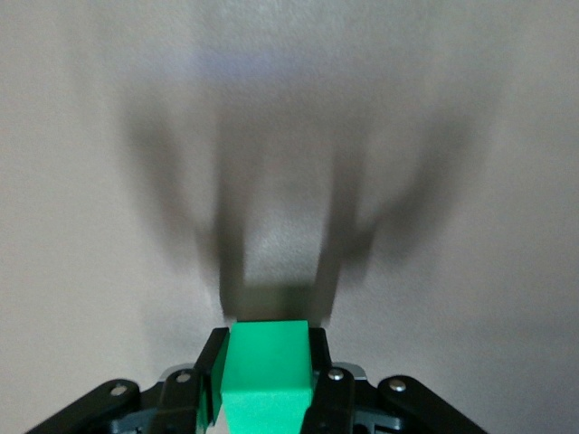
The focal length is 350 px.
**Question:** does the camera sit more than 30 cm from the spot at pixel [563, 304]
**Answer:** Nope

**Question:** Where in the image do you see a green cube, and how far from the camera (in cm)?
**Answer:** [267, 371], 13.6 cm

